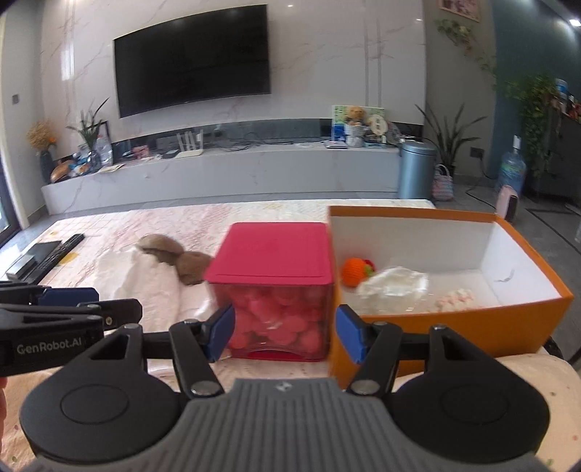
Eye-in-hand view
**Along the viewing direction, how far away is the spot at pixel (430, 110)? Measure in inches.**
The spot at pixel (430, 110) sits about 68.5in away.

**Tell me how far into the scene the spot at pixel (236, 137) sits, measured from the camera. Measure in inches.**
75.1in or so.

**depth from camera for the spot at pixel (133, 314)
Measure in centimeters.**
16.5cm from the camera.

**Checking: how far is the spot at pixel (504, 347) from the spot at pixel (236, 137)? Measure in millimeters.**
Straight line: 2028mm.

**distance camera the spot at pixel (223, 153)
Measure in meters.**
1.729m or so.

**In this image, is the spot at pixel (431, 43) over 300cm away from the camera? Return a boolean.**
False

